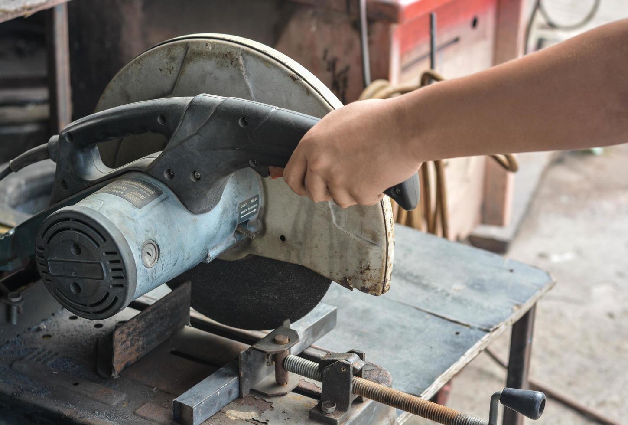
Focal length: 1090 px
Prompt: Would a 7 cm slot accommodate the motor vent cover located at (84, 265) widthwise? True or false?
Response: false

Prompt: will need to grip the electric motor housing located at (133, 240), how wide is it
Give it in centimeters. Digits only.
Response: 12.3

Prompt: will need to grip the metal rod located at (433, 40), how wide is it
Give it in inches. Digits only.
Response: 0.4

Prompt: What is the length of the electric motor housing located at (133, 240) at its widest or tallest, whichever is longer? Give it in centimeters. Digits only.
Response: 25.1

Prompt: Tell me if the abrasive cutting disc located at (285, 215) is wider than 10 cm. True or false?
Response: true

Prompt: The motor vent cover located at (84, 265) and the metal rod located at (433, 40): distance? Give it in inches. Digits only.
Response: 45.7

